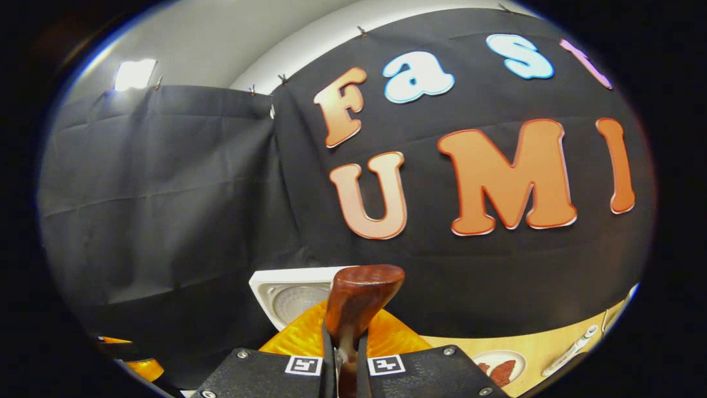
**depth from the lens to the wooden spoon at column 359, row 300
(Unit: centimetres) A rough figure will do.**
8 cm.

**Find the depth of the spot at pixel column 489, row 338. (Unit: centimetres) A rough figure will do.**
40 cm.

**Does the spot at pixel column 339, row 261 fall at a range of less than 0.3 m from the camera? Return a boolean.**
False

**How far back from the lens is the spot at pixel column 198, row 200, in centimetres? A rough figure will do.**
69 cm.

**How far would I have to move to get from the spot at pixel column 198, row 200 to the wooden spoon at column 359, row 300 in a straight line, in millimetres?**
893 mm.

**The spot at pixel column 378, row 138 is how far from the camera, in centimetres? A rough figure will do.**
64 cm.

